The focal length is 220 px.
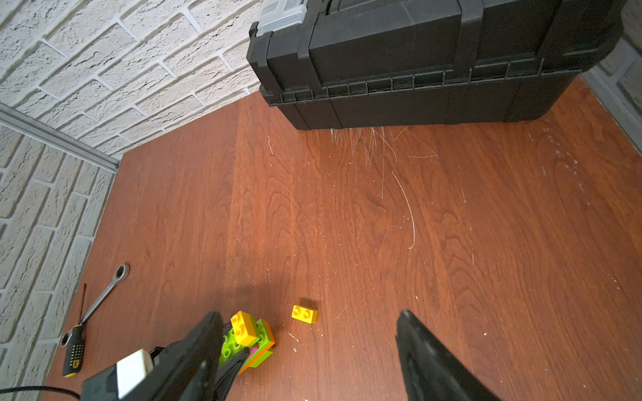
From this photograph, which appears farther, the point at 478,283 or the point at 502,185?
the point at 502,185

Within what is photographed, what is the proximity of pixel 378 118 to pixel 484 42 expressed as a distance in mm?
160

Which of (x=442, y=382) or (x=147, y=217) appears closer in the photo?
(x=442, y=382)

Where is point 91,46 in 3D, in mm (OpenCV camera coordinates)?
(-466, -298, 478)

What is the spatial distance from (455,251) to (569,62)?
0.211 m

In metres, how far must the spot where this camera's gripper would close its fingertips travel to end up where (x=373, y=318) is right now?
0.241

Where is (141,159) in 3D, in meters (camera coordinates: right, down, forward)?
(-0.532, -0.110, 0.710)

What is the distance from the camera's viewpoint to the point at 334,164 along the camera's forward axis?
1.335 feet

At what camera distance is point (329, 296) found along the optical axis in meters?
0.331

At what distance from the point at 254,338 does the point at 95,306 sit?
0.512 metres

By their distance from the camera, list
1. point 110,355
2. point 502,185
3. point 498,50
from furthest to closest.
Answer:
1. point 110,355
2. point 502,185
3. point 498,50

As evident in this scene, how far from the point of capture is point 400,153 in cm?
36.2

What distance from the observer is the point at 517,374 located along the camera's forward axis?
22.9 cm

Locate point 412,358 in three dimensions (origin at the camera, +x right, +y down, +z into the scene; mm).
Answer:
(39, 57, 85)

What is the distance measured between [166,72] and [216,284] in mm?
478

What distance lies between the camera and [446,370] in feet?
0.215

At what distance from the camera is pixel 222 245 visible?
1.477 ft

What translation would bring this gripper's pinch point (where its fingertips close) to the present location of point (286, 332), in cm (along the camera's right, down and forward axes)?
(-3.6, 14.0, 24.2)

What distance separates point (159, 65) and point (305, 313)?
594 mm

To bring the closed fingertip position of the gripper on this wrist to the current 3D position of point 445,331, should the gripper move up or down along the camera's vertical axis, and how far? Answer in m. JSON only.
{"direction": "down", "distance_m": 0.097}

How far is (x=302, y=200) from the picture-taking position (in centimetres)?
40.9

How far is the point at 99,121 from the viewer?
0.645 metres

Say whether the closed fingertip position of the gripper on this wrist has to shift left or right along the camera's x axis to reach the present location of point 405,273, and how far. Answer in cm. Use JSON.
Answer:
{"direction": "right", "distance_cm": 12.7}

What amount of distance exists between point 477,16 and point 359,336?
34.8cm

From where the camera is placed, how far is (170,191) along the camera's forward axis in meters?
0.588

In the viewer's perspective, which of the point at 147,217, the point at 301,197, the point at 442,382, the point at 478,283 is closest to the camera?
the point at 442,382

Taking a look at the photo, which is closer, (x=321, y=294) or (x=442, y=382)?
(x=442, y=382)
